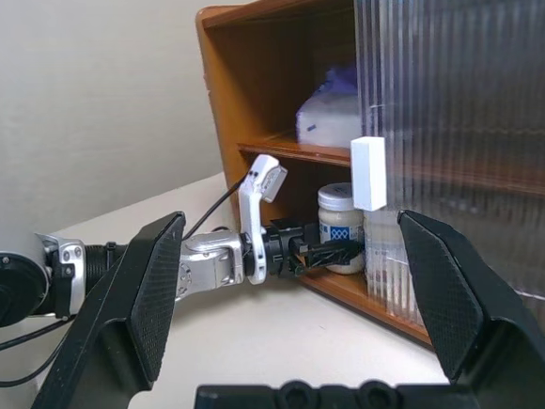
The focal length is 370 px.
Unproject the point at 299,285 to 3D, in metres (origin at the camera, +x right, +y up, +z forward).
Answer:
(0.031, -0.094, 0.432)

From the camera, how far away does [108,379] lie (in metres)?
0.07

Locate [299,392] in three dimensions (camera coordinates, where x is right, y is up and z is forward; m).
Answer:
(0.005, -0.033, 0.064)

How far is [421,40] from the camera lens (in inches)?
9.54

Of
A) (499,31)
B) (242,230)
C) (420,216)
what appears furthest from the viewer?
(242,230)

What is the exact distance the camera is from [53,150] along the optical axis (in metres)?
0.81

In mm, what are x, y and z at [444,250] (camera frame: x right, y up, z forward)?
(39, -10, 85)

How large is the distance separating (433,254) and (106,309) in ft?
0.24

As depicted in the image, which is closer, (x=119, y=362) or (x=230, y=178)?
(x=119, y=362)

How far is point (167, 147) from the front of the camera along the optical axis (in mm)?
969

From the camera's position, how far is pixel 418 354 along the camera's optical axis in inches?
12.69

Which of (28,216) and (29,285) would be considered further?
(28,216)

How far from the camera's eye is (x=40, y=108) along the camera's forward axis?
2.561 ft

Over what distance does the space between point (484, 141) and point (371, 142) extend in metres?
0.07

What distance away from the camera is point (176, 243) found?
0.333ft

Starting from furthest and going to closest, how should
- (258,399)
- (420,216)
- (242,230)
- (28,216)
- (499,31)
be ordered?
(28,216) > (242,230) > (499,31) > (420,216) > (258,399)

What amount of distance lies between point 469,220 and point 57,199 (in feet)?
2.81

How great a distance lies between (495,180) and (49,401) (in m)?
0.26

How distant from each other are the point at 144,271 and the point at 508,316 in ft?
0.23

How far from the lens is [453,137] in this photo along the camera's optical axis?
0.25 metres

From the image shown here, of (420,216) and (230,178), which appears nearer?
(420,216)

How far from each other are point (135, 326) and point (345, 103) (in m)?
0.32

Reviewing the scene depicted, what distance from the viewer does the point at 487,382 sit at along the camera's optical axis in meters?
0.07
